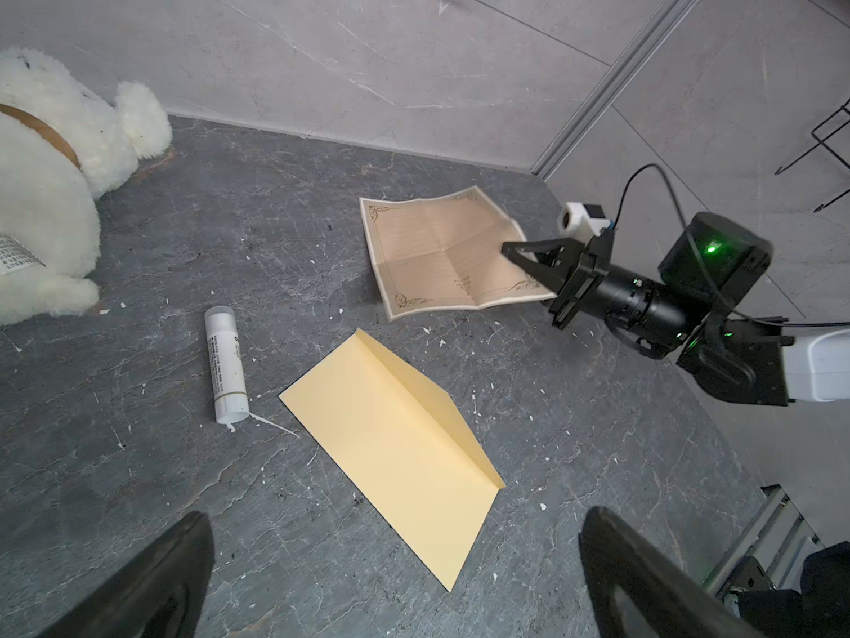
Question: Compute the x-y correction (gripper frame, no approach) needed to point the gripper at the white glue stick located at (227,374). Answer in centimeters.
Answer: left by 14.0 centimeters and down by 9.3 centimeters

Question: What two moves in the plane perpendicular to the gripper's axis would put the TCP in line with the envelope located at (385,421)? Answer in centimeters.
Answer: left by 0.9 centimeters and down by 17.2 centimeters

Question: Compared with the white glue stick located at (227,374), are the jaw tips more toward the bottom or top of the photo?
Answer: bottom

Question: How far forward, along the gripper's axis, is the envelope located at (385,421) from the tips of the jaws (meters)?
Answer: 0.238 meters

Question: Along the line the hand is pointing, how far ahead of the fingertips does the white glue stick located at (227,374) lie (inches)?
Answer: 8.0 inches

